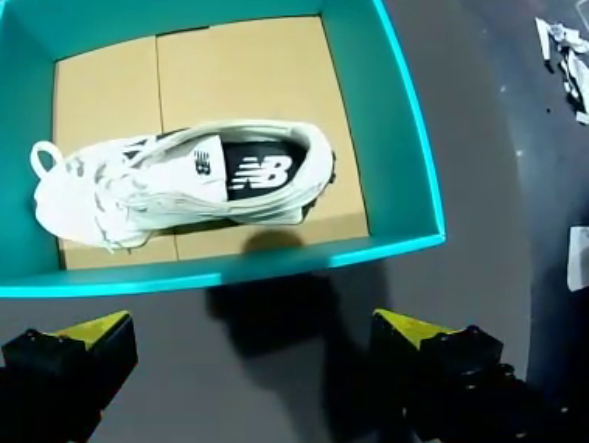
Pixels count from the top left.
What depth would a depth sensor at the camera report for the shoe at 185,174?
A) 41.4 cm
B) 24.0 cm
B
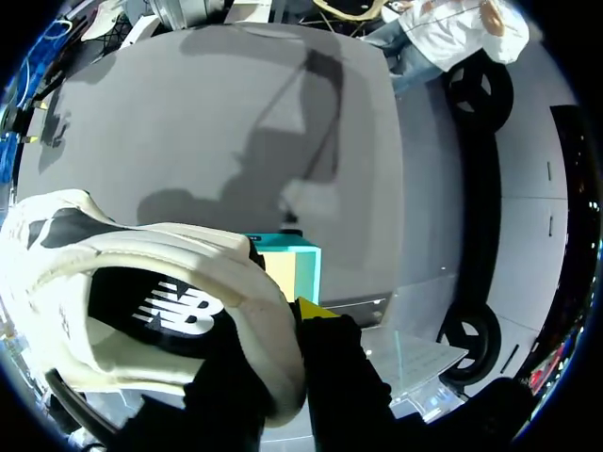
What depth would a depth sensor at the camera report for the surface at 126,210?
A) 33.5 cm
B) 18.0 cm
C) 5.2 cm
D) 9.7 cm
A
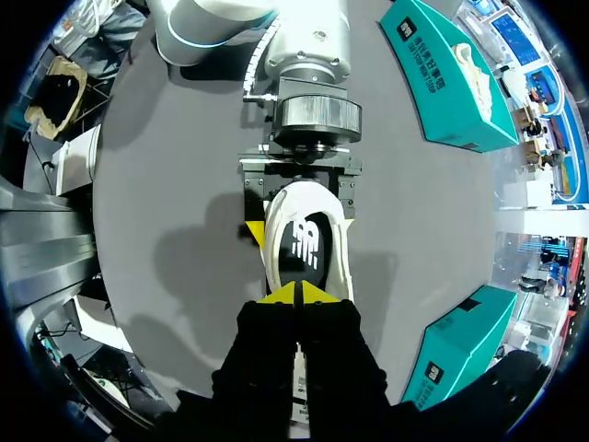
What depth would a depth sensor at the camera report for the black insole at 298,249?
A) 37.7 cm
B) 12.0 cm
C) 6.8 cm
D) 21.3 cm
D
